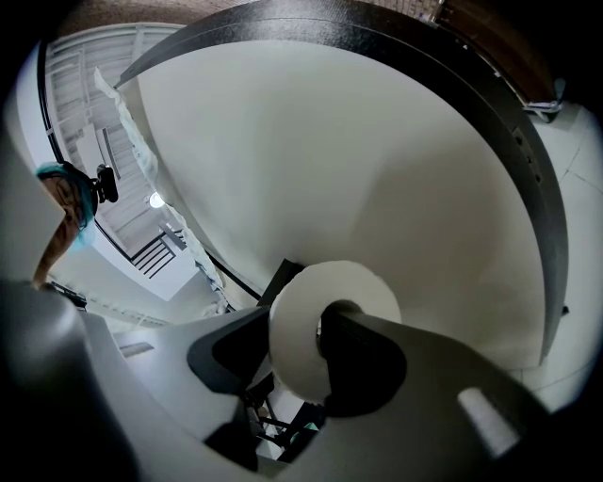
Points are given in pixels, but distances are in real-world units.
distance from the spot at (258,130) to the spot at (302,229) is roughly 9.1 centimetres
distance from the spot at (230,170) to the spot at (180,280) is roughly 290.9 centimetres
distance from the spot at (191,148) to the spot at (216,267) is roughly 86.9 centimetres
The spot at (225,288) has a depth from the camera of 118.7 centimetres.
